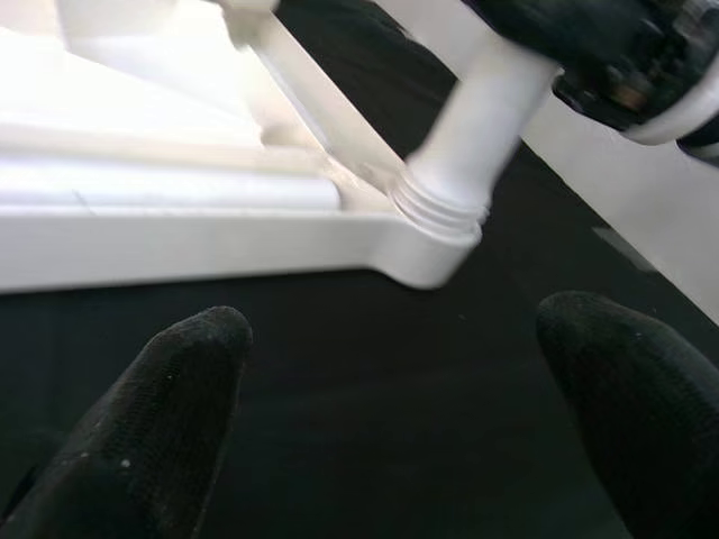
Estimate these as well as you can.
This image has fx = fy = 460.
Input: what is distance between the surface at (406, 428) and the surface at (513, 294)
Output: 13.5 cm.
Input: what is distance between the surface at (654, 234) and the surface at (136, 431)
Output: 46.1 cm.
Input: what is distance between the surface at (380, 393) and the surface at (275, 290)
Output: 6.4 cm.
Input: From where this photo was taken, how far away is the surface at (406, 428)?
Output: 18.2 cm.
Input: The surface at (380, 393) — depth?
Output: 18.8 cm.
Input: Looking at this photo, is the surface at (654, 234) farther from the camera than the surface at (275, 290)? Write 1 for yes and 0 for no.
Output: 1
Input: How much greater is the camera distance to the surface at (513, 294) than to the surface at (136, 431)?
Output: 22.0 cm.
